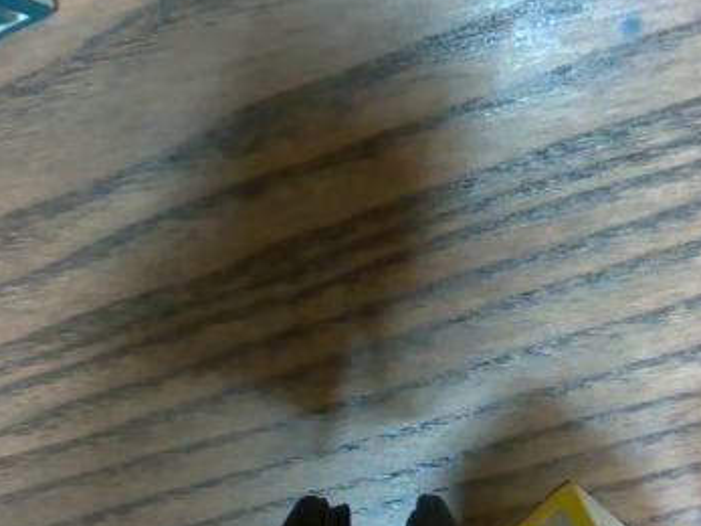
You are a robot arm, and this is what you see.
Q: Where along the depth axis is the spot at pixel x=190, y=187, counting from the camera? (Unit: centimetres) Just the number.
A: 10.5
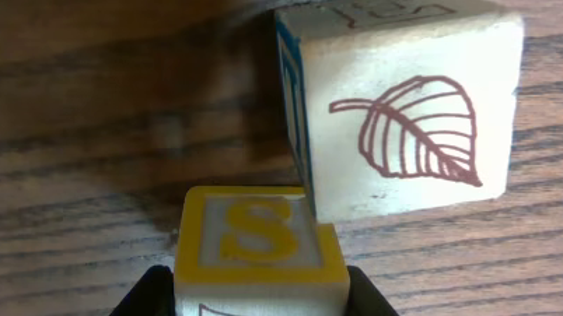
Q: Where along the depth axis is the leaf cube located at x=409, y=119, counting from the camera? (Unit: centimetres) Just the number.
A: 6.6
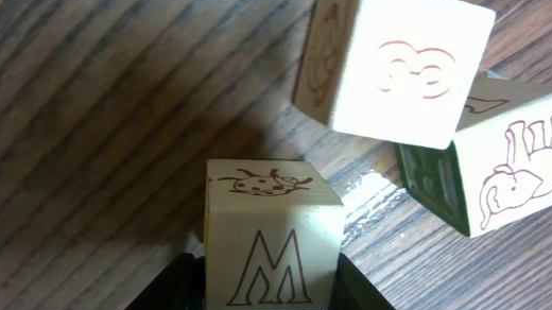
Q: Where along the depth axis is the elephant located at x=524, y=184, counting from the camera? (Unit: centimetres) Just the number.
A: 8.7
